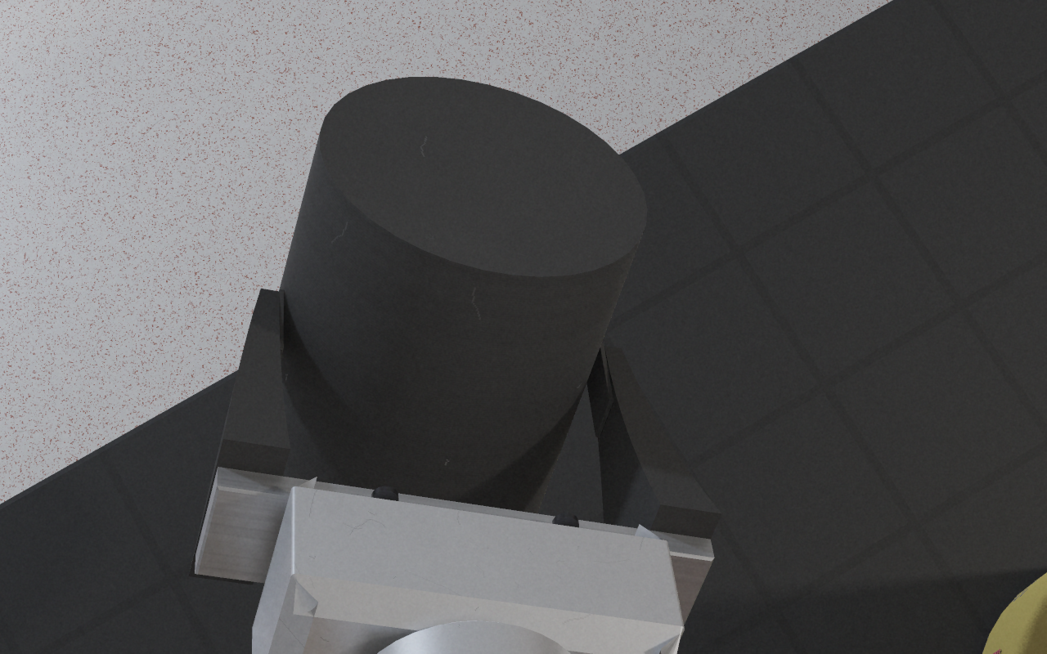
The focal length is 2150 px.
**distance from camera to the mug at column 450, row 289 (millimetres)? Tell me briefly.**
It's roughly 408 millimeters from the lens.

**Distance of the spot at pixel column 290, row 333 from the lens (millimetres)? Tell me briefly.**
Roughly 438 millimeters from the viewpoint.

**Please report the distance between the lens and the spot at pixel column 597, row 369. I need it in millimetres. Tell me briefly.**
It's about 455 millimeters away.

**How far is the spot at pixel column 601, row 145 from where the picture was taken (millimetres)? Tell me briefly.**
452 millimeters from the camera.

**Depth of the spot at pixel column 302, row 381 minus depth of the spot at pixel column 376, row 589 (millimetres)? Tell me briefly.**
It's 75 millimeters farther away.

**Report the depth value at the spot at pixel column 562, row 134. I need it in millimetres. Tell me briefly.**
About 452 millimeters.

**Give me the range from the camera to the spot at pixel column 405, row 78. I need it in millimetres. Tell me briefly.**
452 millimeters.

